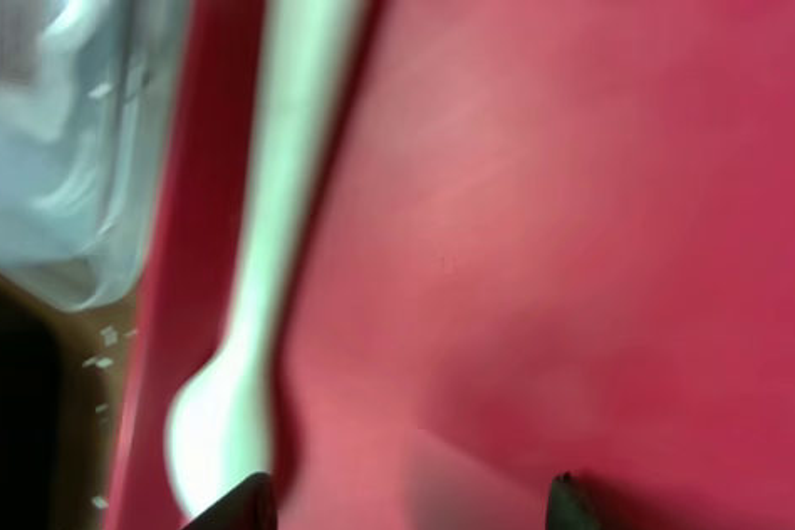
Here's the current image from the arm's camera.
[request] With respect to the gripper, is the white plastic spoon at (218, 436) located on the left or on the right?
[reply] Left
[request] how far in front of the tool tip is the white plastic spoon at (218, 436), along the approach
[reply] 1.5in
